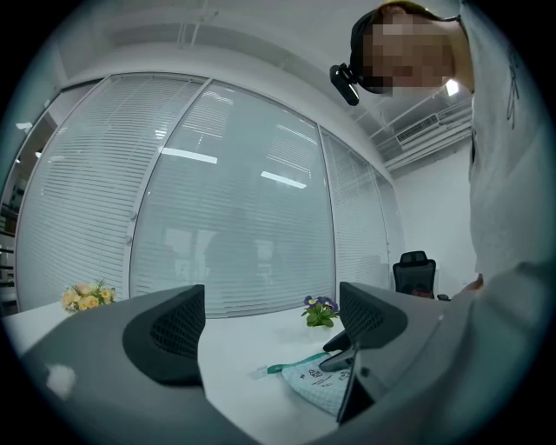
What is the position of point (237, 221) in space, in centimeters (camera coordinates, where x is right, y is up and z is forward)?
(-18.9, -0.5, 58.6)

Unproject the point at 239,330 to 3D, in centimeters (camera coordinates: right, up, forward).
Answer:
(-13.6, -38.6, 36.3)

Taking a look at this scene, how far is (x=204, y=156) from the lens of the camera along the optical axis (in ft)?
1.852

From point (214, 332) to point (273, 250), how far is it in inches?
16.79

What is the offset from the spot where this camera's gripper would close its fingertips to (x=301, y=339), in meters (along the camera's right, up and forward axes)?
(0.064, -0.328, 0.217)

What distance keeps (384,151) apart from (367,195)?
6.807 feet

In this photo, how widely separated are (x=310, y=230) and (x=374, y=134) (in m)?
2.606

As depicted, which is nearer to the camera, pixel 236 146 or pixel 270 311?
pixel 270 311

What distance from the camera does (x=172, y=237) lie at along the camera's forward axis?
1.430 feet

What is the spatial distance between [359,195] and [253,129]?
1.134 m

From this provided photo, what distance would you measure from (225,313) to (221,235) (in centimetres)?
33.9

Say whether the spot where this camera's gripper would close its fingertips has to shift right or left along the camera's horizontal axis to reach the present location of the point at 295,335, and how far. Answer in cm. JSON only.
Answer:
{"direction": "right", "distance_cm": 5.0}

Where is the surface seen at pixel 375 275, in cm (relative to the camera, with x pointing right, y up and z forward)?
(96.5, -55.6, 106.2)

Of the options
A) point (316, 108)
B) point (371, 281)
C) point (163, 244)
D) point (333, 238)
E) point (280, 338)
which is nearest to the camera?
point (280, 338)

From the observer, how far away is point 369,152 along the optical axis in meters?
1.787

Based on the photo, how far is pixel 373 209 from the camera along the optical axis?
1300mm

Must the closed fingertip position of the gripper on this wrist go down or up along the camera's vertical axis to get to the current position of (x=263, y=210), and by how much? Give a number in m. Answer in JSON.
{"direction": "up", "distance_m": 0.101}

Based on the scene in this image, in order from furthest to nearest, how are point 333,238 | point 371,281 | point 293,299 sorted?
point 371,281 → point 333,238 → point 293,299

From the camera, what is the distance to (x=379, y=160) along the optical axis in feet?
6.557

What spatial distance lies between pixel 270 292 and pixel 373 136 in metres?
3.060

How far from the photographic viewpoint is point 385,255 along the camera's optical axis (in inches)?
49.32

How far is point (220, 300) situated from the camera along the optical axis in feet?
1.545

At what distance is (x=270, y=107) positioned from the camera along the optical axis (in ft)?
2.935

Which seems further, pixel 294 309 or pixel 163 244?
pixel 294 309

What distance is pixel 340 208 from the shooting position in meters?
0.974

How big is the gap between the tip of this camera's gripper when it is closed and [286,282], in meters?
0.589

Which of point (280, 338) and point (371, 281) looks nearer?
point (280, 338)
